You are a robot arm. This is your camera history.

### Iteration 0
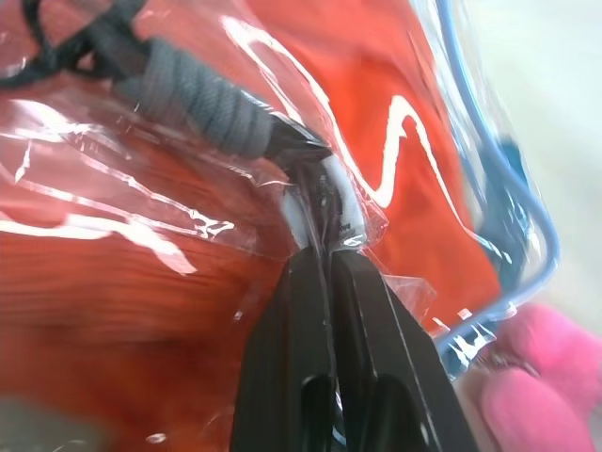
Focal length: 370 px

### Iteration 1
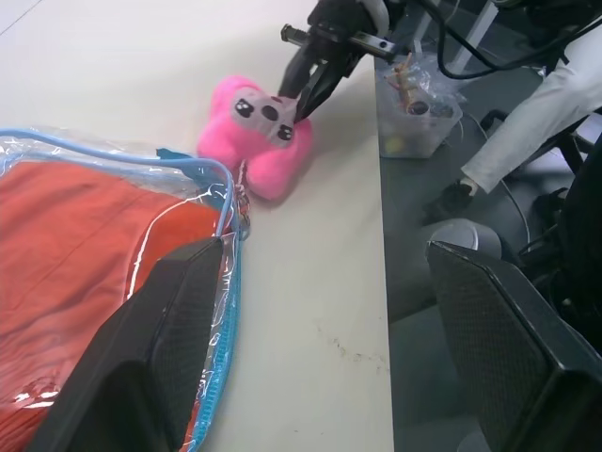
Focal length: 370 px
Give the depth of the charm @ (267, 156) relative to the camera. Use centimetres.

29.3 cm

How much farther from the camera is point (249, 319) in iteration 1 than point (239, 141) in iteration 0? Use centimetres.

14.8 cm

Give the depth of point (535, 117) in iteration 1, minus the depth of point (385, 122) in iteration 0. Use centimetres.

79.4 cm

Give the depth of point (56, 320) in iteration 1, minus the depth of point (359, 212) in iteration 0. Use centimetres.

9.8 cm

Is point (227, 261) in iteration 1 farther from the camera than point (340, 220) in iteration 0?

Yes

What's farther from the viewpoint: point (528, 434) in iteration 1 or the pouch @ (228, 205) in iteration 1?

The pouch @ (228, 205) in iteration 1

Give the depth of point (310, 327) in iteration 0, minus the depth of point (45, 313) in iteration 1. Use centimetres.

-13.3 cm

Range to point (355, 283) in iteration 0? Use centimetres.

7.4 cm

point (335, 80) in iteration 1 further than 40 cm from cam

No

